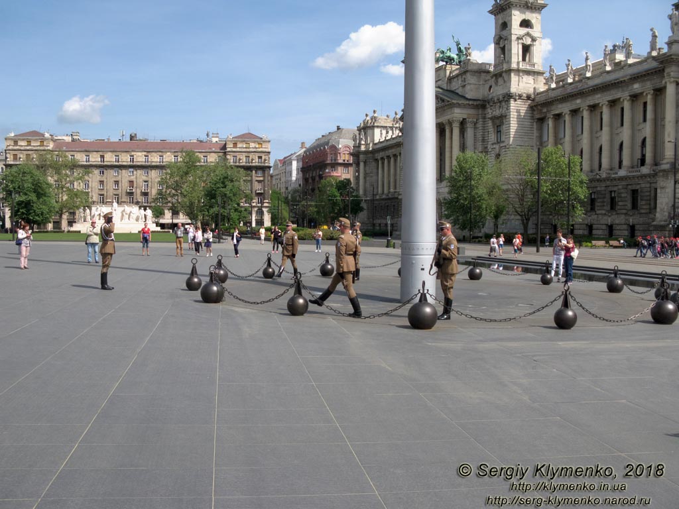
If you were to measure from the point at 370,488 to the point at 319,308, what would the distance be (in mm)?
10309

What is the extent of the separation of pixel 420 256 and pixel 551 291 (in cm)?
666

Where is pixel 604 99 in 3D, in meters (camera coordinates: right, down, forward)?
(26.49, -15.55, 67.12)

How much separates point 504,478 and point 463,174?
64.3 metres

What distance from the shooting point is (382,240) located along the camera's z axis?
235 ft

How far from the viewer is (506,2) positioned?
251 feet

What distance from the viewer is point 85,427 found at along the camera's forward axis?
19.9ft

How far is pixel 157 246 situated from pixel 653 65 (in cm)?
4579

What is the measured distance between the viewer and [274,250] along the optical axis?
43156mm

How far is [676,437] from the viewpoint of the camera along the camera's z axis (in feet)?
19.5

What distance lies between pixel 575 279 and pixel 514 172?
143 feet

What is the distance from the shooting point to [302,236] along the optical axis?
211 ft

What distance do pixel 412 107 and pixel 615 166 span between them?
191 feet

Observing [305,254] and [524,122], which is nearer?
[305,254]

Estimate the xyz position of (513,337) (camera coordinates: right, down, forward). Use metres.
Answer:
(2.94, 1.40, 11.35)

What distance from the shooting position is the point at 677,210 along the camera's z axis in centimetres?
5450

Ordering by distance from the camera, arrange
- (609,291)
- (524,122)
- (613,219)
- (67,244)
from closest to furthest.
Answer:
(609,291) < (67,244) < (613,219) < (524,122)

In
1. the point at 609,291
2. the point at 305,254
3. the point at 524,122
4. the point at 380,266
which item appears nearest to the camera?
the point at 609,291

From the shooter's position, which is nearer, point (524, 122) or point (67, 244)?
point (67, 244)

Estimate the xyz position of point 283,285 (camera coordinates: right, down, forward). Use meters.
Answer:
(-1.67, 0.94, 20.02)

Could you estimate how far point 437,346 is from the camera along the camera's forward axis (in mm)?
10328

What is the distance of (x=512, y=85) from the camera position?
77375 millimetres

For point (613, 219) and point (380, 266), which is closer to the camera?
point (380, 266)
